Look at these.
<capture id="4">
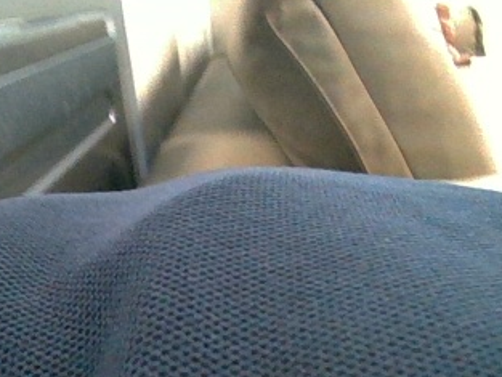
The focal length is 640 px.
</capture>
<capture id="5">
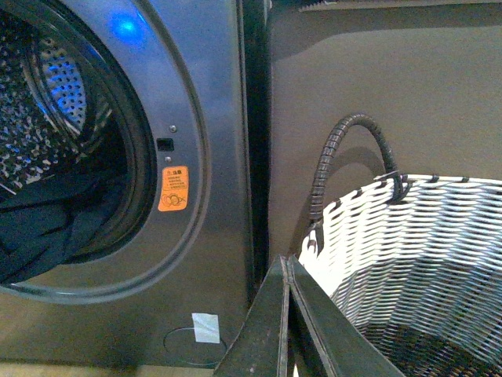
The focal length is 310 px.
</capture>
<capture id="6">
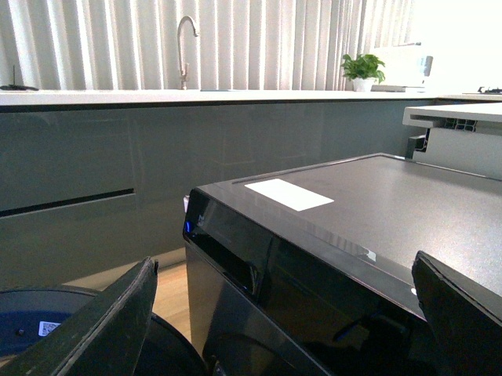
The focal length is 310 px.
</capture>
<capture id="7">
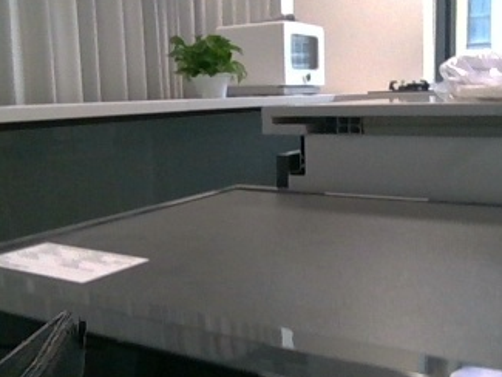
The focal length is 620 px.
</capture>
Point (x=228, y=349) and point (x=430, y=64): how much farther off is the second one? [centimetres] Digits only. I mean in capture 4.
51.0

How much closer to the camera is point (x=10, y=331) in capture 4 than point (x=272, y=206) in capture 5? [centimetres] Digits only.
32.5

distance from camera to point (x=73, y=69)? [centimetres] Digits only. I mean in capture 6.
156.3

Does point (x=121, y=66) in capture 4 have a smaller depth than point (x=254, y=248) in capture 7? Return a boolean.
false

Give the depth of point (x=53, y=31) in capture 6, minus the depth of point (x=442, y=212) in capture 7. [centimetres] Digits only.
78.3

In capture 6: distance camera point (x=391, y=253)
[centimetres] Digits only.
31.4

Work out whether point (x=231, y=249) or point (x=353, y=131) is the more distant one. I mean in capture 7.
point (x=353, y=131)

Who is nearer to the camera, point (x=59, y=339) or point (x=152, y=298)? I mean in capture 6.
point (x=59, y=339)

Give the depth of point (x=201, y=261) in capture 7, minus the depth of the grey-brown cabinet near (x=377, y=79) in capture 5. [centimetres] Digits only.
20.7

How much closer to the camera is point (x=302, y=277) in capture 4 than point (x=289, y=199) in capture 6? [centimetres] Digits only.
38.4

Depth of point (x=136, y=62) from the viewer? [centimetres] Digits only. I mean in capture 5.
29.7

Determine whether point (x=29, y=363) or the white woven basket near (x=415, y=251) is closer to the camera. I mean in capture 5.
white woven basket near (x=415, y=251)

